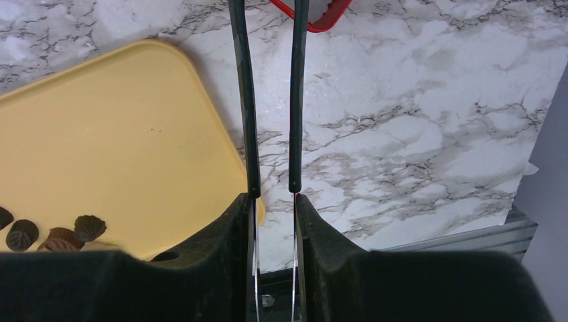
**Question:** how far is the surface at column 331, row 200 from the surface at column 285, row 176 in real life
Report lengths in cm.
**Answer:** 6.8

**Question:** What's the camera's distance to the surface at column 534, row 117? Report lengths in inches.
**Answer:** 12.5

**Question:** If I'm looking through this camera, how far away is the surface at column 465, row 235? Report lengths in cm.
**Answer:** 41.5

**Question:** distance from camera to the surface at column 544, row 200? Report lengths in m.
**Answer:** 0.383

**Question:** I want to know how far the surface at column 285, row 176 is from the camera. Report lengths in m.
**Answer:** 0.317

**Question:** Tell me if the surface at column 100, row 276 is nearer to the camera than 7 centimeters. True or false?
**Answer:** True

